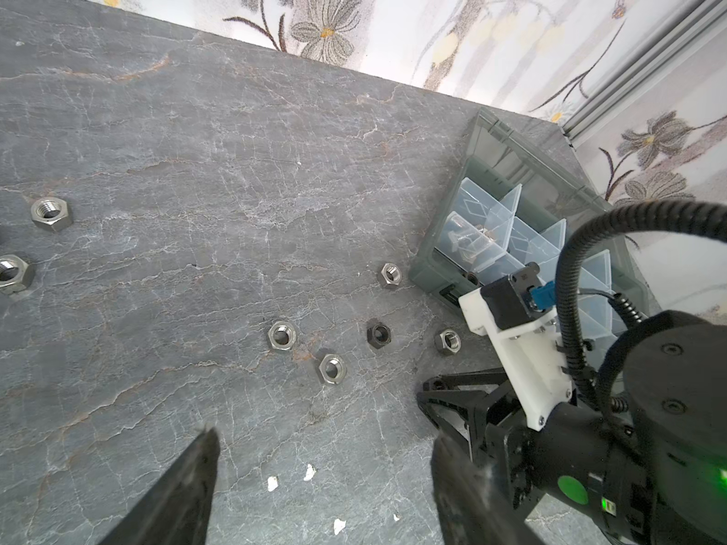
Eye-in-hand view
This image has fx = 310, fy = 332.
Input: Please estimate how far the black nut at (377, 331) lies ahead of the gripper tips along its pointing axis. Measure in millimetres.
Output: about 191 mm
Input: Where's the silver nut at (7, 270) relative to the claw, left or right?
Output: left
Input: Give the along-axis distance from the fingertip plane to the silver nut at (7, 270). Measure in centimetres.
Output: about 14.7 cm
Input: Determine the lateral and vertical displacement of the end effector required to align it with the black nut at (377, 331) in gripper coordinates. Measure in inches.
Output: right 2.2 in, down 4.0 in
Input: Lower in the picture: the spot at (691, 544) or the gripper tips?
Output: the spot at (691, 544)
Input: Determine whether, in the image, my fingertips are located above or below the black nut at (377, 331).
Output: below
